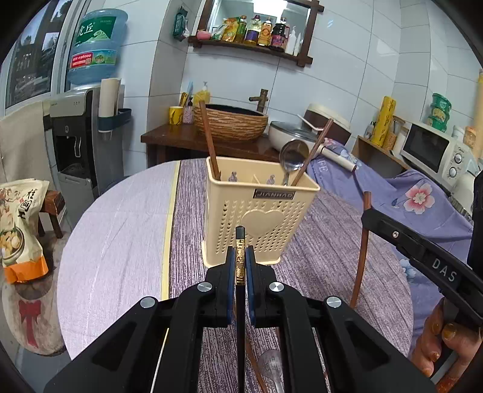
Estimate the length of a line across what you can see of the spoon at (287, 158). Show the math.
True size ≈ 3.7 cm
Opposite edges: (279, 152), (299, 168)
Size in the image = sqrt((299 - 279)^2 + (168 - 152)^2) = 26 px
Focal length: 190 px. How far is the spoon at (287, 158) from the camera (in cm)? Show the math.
Distance from the camera = focal length * true size / size in the image = 190 * 3.7 / 26 = 27.0 cm
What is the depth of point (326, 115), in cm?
85.6
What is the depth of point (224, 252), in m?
0.263
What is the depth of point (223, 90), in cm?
102.1
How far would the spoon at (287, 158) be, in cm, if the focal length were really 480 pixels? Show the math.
Distance from the camera = focal length * true size / size in the image = 480 * 3.7 / 26 = 68.3 cm
